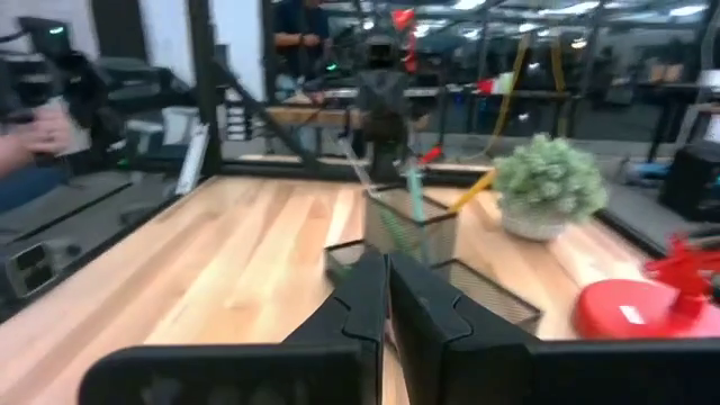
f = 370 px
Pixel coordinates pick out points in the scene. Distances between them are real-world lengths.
The Euclidean distance from pixel 509,91 to pixel 89,314 measures 416.2 centimetres.
As far as I can tell, pixel 449,21 is 380.7 centimetres from the camera.
The camera sees pixel 509,91 at a depth of 386.1 centimetres.
Pixel 363,236 is at a depth of 44.1 centimetres.
From the camera's viewpoint, the farther of pixel 682,167 and pixel 280,257 is pixel 682,167.
Pixel 201,113 sits 73.0 centimetres from the camera.
The direct distance between pixel 201,113 and pixel 363,236 works out to 48.3 centimetres.
